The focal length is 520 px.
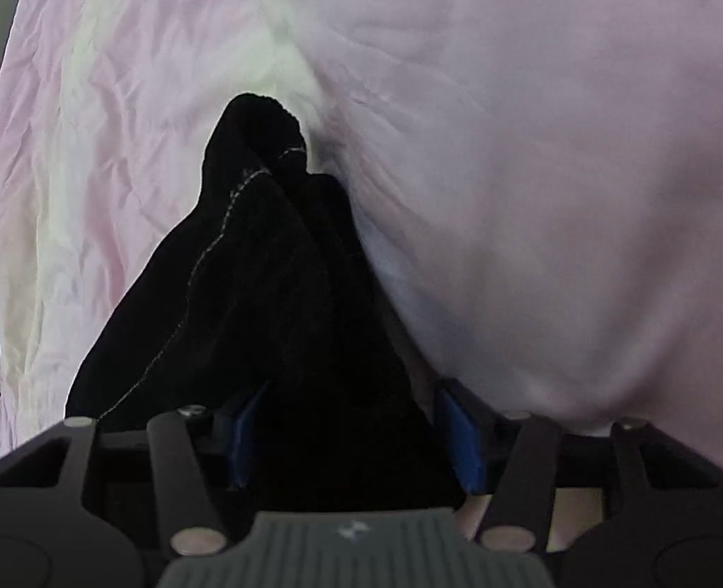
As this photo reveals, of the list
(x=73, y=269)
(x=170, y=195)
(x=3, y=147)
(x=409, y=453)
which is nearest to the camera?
(x=409, y=453)

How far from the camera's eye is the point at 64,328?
57.3cm

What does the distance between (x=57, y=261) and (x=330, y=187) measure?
0.578 m

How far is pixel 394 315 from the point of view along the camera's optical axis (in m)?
0.162

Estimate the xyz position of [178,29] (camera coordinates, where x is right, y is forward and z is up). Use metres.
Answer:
(-0.134, 0.329, 0.190)

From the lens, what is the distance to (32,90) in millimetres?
661

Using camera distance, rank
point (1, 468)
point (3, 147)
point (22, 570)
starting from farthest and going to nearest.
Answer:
point (3, 147), point (1, 468), point (22, 570)

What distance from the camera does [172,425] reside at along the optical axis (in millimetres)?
92

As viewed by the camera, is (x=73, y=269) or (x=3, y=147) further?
(x=3, y=147)

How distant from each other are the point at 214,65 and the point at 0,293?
0.663 m

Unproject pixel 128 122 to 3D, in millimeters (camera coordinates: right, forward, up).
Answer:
(-201, 403, 145)

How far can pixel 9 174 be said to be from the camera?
0.679 meters

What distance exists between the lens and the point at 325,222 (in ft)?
0.492

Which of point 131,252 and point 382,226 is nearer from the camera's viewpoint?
point 382,226

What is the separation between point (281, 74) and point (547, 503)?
0.218m

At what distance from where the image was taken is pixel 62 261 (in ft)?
1.887

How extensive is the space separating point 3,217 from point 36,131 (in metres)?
0.148

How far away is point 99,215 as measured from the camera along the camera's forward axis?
0.413 meters

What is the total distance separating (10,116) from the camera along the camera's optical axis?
0.676m

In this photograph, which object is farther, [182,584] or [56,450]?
[56,450]

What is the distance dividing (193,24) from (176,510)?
1.088ft

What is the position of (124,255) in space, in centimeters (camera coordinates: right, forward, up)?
(-19.1, 39.1, 2.9)

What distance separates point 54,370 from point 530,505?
71.4cm
